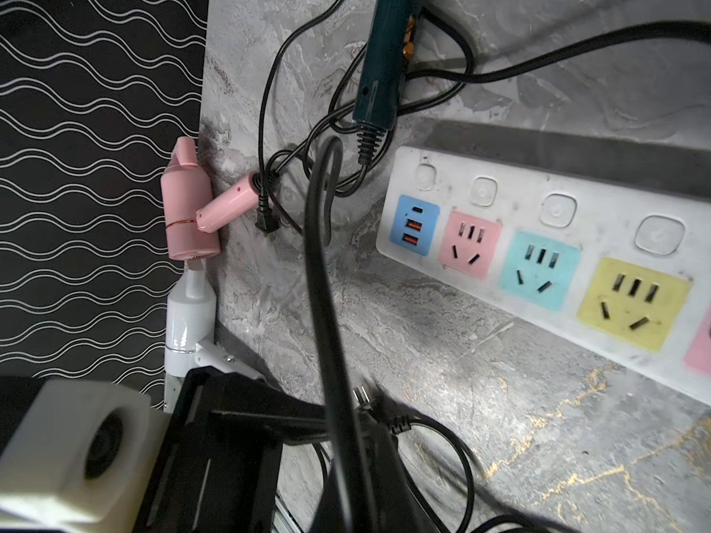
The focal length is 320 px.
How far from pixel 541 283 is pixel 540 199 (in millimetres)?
42

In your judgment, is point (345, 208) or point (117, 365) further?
point (117, 365)

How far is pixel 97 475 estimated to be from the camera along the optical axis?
0.13 metres

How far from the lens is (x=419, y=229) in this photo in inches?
8.80

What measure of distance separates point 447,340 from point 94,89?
0.56 meters

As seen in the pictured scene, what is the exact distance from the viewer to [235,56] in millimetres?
419

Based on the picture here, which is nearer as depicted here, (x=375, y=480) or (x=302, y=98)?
(x=375, y=480)

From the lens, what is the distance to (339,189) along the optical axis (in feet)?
1.01

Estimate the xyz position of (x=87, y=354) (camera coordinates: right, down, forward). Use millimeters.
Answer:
(-458, 140, 567)

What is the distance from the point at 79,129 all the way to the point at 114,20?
0.15 metres

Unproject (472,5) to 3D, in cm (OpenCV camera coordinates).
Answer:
(8.1, -16.8, 21.6)

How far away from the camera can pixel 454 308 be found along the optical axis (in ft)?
0.79

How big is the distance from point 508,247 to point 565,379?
8.6cm

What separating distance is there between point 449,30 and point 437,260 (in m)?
0.15

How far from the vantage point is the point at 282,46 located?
351mm

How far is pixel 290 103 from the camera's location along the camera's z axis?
352 mm

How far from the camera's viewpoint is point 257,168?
40.3cm

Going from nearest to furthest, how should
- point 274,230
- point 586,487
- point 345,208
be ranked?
point 586,487, point 345,208, point 274,230

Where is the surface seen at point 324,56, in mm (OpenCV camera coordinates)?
(-29, -191, 312)

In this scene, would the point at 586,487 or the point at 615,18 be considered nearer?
the point at 615,18

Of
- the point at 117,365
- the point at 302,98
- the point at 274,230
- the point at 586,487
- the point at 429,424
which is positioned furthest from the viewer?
the point at 117,365

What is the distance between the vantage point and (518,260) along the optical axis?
18.0 centimetres

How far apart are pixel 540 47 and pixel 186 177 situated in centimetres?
42.4
